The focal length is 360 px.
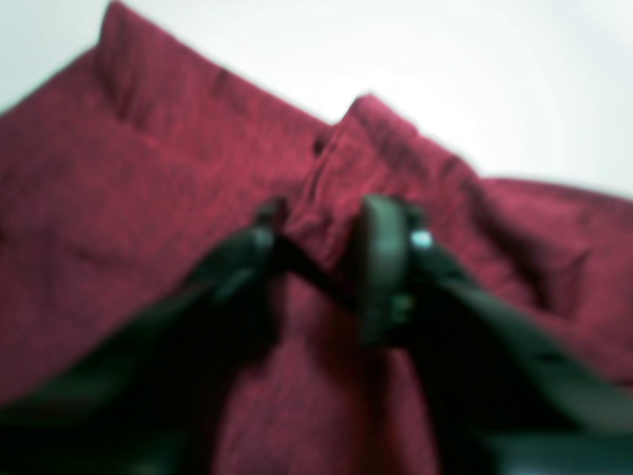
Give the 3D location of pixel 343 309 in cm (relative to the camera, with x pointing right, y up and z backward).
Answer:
(0.9, -2.4, -11.8)

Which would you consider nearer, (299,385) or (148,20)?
(299,385)

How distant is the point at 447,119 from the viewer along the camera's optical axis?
0.482 ft

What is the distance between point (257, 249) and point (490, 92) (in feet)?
0.413

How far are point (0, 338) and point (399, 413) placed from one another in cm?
12.9

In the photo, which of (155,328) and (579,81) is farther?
(579,81)

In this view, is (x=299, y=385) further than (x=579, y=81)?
No

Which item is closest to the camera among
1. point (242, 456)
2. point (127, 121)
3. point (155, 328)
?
point (155, 328)

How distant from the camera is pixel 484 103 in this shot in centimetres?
15.0

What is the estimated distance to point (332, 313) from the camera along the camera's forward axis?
119mm

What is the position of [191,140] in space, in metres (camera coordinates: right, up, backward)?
(-0.049, 0.038, -0.143)

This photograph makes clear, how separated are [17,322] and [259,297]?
86 mm

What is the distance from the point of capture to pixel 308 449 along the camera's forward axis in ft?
0.356

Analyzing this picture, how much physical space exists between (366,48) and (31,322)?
163 millimetres

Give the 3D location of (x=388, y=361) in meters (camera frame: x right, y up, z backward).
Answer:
(0.024, -0.041, -0.117)

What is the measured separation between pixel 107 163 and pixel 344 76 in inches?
3.91

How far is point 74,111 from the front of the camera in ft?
0.468

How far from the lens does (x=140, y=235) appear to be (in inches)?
5.02

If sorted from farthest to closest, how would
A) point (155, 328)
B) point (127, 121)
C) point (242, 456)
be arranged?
point (127, 121) → point (242, 456) → point (155, 328)

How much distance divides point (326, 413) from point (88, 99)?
0.148m

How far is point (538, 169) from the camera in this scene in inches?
5.58

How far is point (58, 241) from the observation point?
12.2 centimetres

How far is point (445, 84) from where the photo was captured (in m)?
0.152
